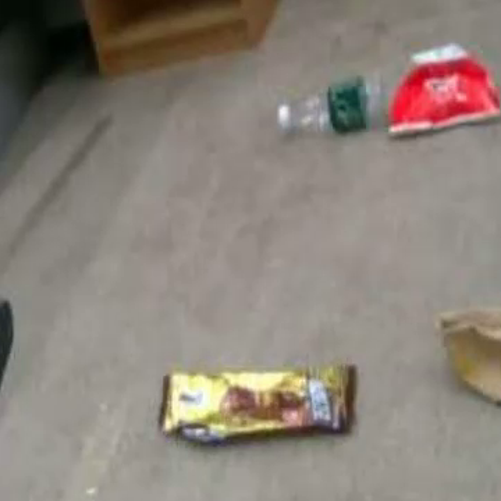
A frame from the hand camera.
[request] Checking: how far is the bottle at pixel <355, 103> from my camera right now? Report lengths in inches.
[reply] Depth: 43.2 in.
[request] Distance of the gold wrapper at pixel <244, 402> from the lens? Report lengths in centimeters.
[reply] Somewhere near 71.0 cm.
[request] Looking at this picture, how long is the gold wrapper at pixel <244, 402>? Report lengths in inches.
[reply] 8.0 in end to end.
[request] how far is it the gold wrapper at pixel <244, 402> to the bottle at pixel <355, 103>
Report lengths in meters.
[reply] ~0.514 m
